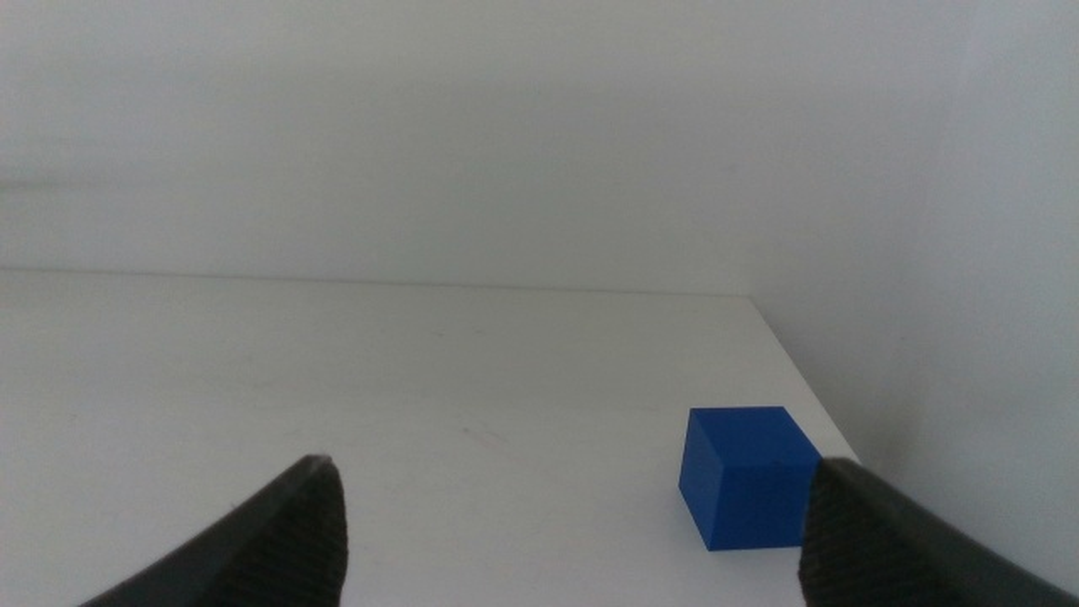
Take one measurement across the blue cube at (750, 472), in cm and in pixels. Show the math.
Physical size ≈ 6.9 cm
Edge pixels: (750, 407), (750, 548)
Size in pixels = 548 - 407 = 141 px
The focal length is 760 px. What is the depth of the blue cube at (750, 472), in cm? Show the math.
Distance from the camera = focal length * physical size / size in pixels = 760 * 6.9 / 141 = 37.2 cm
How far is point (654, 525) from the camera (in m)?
0.390
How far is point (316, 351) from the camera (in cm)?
54.6
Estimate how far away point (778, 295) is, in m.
0.676
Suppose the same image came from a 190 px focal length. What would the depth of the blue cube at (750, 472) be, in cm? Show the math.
Distance from the camera = focal length * physical size / size in pixels = 190 * 6.9 / 141 = 9.3 cm
